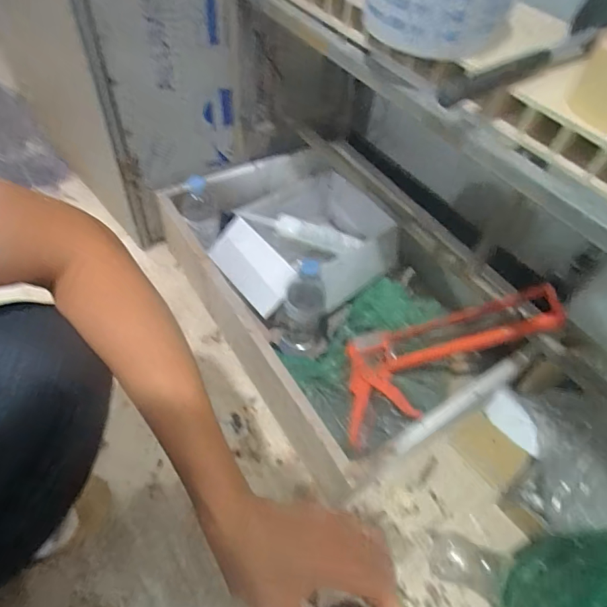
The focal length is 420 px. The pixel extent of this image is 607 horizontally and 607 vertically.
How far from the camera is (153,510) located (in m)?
0.607

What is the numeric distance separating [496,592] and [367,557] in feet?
1.208

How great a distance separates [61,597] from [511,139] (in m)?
0.749

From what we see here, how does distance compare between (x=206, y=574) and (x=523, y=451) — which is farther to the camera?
(x=523, y=451)

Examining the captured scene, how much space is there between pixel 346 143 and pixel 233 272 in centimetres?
40.3

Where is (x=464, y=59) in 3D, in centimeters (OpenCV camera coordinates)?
(15.7, -23.8, 40.9)

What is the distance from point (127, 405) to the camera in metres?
0.689

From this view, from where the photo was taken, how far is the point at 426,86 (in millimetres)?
439

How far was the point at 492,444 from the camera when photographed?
681 millimetres

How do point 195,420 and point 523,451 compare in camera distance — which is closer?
point 195,420

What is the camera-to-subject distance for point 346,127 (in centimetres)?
88.8

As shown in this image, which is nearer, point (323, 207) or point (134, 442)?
point (134, 442)

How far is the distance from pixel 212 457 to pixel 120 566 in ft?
1.223

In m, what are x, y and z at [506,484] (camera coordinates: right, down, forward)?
(0.319, 0.285, 0.660)

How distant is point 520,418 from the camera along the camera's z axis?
0.677 metres

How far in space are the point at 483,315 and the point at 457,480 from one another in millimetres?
271

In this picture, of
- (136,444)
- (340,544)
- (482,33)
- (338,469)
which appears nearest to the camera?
(340,544)

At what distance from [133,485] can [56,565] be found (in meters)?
0.125

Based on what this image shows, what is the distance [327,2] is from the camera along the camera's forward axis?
51.1 centimetres

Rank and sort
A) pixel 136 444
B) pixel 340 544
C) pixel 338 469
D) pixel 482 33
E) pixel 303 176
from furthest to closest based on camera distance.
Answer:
pixel 303 176 → pixel 136 444 → pixel 338 469 → pixel 482 33 → pixel 340 544

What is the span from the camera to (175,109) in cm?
68.6

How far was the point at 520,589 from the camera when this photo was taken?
517mm

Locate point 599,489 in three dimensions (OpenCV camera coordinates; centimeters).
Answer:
(43.7, 27.5, 61.8)
